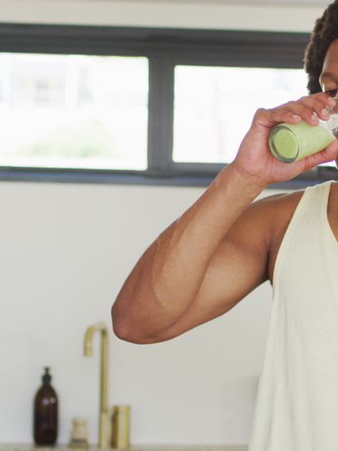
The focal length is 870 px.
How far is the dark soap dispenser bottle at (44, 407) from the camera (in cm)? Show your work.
Edge pixels: (47, 366), (45, 447)
Real size ≈ 24.9 cm
Size in pixels = √((47 − 45)² + (447 − 366)²) = 81 px
Distance = focal length × real size ÷ size in pixels = 870 × 24.9 ÷ 81 = 267.4 cm
